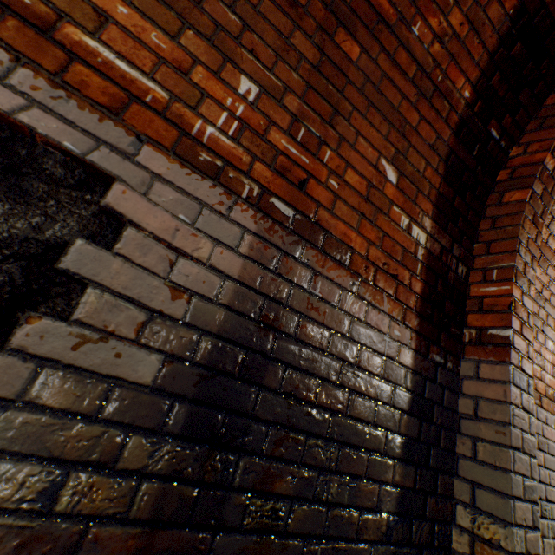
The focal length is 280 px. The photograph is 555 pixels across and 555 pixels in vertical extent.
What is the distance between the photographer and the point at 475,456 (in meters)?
1.28

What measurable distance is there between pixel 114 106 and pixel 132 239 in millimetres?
404

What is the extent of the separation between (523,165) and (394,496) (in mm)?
1990

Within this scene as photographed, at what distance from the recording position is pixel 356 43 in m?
1.31

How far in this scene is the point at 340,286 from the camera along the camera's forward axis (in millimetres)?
1141

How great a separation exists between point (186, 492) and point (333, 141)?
53.5 inches

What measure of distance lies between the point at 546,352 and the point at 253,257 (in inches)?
100

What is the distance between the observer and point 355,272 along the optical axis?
120 cm

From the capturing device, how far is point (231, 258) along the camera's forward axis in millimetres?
907

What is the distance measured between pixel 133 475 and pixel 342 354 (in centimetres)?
75

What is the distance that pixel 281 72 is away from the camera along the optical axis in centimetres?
113

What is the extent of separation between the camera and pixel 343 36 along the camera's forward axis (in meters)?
1.28

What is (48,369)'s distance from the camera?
0.63 m

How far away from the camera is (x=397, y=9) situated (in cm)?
136

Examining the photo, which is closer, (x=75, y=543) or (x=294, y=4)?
(x=75, y=543)

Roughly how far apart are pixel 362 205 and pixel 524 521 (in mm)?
1493

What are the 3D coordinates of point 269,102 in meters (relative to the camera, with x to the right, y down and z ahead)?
(-0.03, -0.68, 1.08)

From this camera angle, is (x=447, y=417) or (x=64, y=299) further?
(x=447, y=417)

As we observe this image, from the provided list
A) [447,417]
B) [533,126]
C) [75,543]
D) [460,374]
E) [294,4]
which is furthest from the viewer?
[533,126]

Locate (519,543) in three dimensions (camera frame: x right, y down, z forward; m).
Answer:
(0.96, 1.05, 1.10)

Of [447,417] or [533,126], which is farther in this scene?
[533,126]

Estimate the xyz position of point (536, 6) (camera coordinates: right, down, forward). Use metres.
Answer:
(1.45, -1.52, 1.56)

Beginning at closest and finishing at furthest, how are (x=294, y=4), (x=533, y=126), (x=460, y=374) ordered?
(x=294, y=4) → (x=460, y=374) → (x=533, y=126)
